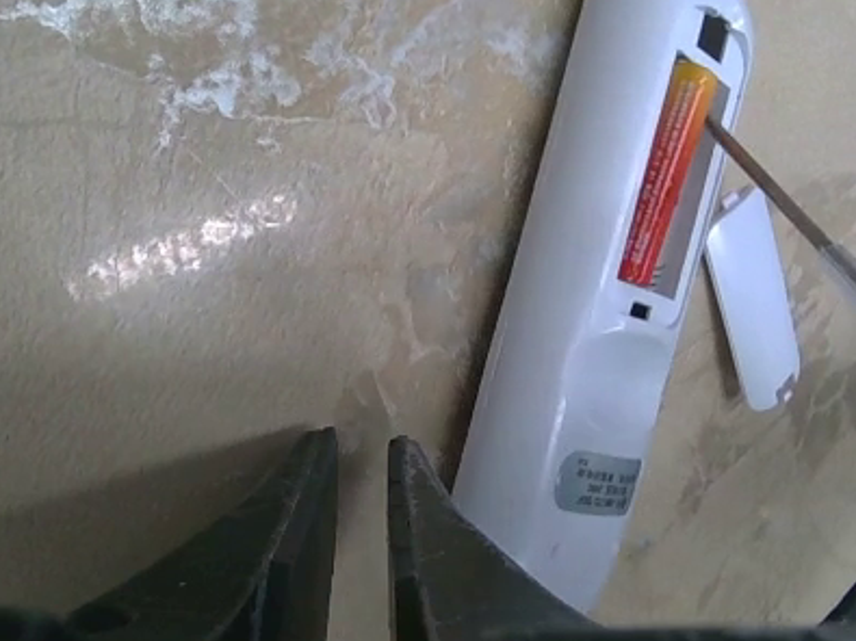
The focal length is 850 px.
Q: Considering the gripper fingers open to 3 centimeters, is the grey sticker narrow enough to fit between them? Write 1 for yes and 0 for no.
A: 1
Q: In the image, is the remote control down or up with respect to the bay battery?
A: down
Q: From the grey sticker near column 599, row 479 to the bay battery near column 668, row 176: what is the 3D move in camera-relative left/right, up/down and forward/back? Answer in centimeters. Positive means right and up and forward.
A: +1.2, +6.0, -0.7
